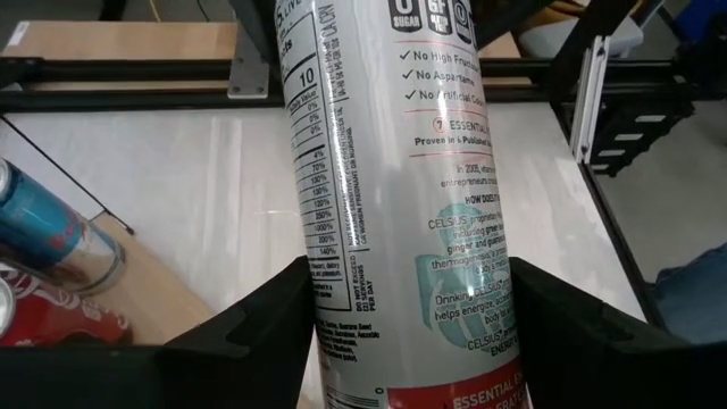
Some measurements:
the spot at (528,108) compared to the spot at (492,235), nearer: The spot at (492,235)
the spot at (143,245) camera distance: 15 in
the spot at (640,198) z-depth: 55 in
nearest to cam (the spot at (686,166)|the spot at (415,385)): The spot at (415,385)
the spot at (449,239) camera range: 3 in
